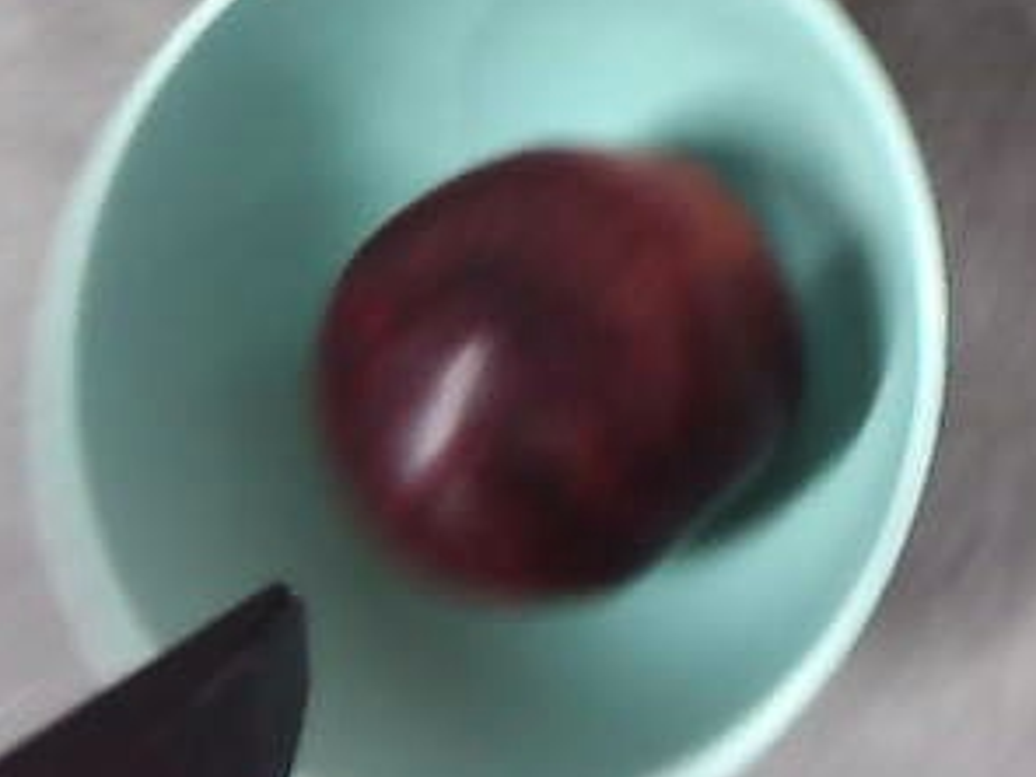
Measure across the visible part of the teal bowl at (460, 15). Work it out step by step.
Physical span ≈ 11.2 cm
Edges: (164, 42), (825, 678)
Apparent span = √((825 − 164)² + (678 − 42)²) = 917 px
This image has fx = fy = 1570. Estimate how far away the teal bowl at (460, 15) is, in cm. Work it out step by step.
Distance from the camera = focal length × physical span ÷ apparent span = 1570 × 11.2 ÷ 917 = 19.2 cm
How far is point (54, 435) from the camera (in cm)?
20.4
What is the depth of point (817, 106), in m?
0.200
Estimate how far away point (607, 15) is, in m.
0.213
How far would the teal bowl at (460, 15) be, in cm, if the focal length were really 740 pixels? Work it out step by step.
Distance from the camera = focal length × physical span ÷ apparent span = 740 × 11.2 ÷ 917 = 9.0 cm
